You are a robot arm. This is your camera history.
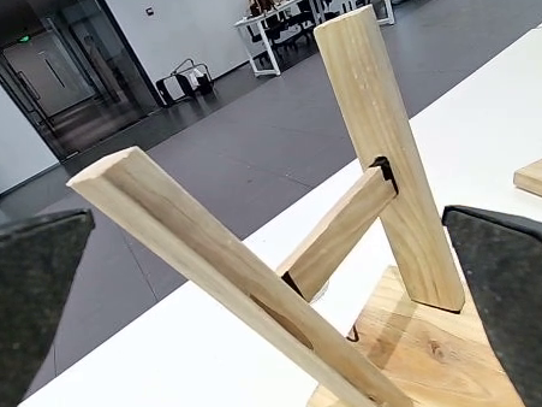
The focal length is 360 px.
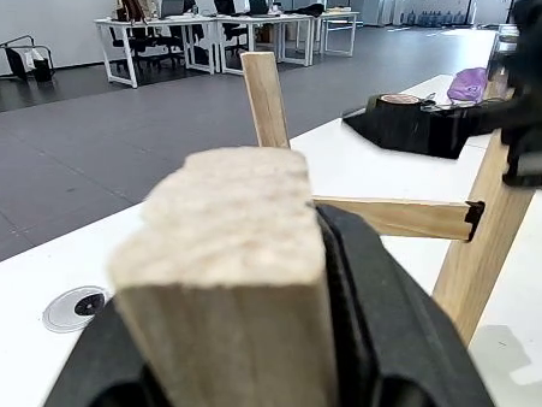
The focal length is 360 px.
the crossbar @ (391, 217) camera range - 20 centimetres
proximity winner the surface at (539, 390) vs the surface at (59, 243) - the surface at (539, 390)
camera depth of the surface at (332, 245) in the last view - 7 centimetres
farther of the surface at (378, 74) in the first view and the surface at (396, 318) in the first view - the surface at (396, 318) in the first view
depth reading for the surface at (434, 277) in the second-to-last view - 24 centimetres
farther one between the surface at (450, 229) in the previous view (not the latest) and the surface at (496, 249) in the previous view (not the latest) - the surface at (450, 229) in the previous view (not the latest)
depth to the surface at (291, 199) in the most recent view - 7 centimetres
